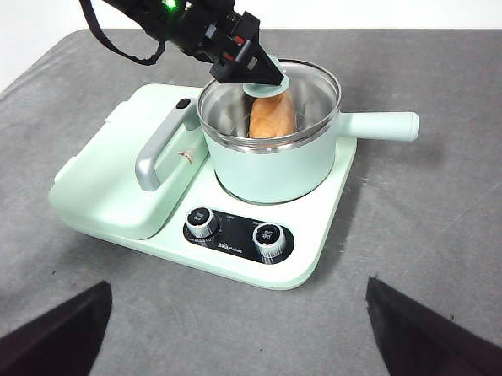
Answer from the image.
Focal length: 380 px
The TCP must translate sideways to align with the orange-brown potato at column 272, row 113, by 3.6 cm right.
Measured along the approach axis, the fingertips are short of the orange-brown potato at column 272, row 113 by 31.6 cm.
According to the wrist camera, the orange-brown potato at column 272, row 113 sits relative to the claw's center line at 1.2 cm up.
